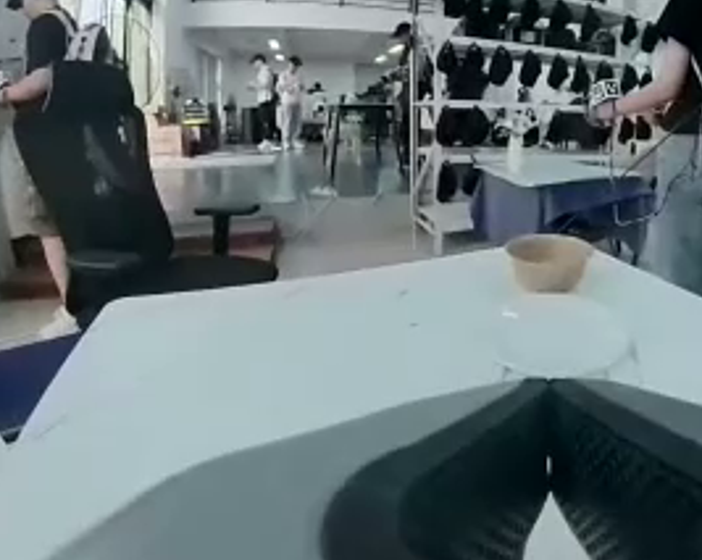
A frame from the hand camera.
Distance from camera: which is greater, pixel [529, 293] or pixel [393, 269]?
pixel [393, 269]

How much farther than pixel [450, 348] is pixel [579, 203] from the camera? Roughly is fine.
1134 mm

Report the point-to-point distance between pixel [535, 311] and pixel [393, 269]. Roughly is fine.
225 mm

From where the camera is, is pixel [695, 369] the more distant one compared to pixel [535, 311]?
no

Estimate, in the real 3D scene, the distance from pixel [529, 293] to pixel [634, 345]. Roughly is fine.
158 mm

